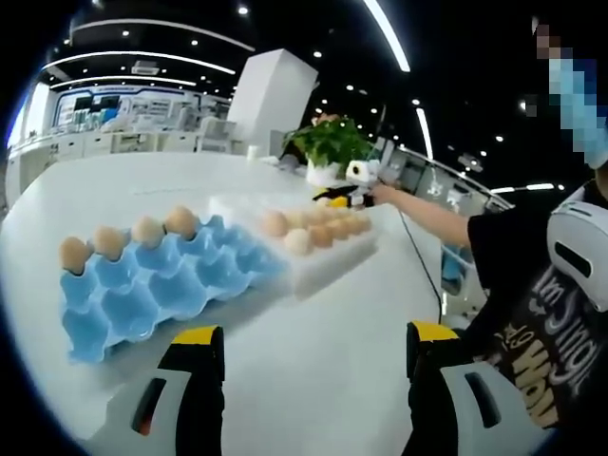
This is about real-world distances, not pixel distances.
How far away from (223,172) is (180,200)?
1.096 ft

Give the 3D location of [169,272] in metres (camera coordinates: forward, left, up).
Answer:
(0.151, 0.131, -0.036)

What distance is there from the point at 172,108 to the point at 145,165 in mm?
6496

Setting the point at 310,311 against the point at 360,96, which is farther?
the point at 360,96

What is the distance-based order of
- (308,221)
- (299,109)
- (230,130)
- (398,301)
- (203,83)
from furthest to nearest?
(203,83) → (299,109) → (230,130) → (308,221) → (398,301)

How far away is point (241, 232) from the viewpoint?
25.6 centimetres

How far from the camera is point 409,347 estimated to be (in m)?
0.09

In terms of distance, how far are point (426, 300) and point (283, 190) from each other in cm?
52.0

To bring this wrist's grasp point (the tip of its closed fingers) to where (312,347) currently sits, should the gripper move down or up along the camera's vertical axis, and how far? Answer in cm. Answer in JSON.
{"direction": "down", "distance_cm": 5.8}

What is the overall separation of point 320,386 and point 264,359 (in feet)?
0.17

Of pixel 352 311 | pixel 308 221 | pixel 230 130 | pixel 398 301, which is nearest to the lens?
pixel 352 311

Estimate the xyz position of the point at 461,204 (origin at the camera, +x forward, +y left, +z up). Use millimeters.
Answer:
(4965, -4670, 879)

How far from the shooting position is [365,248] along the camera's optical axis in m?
0.38

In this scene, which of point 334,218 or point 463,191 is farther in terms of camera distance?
point 463,191

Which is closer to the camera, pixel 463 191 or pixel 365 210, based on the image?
pixel 365 210

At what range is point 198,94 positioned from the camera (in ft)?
15.14

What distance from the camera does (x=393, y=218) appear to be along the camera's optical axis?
0.81m

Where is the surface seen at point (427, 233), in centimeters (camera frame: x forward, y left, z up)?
(79.8, -51.9, -0.1)

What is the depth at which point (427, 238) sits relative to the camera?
0.71 m

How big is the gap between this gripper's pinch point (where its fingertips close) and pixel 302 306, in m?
0.10

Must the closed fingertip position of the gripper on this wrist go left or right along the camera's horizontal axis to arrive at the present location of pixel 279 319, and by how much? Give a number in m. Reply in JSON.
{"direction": "left", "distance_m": 0.029}

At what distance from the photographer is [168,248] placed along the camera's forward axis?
6.76 inches

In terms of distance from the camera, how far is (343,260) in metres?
0.31

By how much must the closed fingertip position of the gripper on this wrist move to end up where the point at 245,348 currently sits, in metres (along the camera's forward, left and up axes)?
(0.023, 0.054, -0.049)

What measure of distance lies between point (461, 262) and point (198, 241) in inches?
48.77

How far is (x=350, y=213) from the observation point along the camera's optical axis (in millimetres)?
446

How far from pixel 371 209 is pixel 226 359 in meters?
0.79
